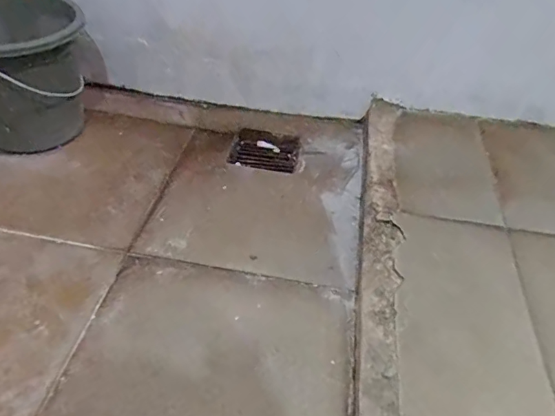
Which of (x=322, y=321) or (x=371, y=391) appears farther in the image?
(x=322, y=321)

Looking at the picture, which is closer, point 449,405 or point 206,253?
point 449,405

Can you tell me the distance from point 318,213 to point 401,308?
0.910 ft

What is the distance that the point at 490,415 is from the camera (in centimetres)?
58.7

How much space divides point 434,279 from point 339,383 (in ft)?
0.726

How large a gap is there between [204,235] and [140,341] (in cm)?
22.9

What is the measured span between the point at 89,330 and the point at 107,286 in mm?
80

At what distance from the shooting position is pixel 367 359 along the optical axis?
640 millimetres

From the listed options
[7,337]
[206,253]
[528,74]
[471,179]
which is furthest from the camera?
[528,74]

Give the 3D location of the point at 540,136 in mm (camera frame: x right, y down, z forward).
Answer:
(555, -152, 994)

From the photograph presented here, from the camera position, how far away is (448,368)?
2.061 ft

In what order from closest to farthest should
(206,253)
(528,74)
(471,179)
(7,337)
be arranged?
(7,337) < (206,253) < (471,179) < (528,74)

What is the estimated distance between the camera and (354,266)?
820 mm

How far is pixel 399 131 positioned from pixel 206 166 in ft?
1.378

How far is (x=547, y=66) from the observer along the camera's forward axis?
3.386ft

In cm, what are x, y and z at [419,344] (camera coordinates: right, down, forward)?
(19.6, 18.9, 65.3)

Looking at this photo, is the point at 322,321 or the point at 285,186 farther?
the point at 285,186

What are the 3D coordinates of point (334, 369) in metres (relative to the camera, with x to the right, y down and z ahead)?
(0.081, 0.232, 0.677)

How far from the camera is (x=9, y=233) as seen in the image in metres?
0.812

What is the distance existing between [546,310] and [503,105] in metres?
0.538

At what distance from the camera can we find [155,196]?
914 mm

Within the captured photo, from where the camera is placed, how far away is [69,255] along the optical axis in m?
0.788

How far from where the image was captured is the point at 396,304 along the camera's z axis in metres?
0.701
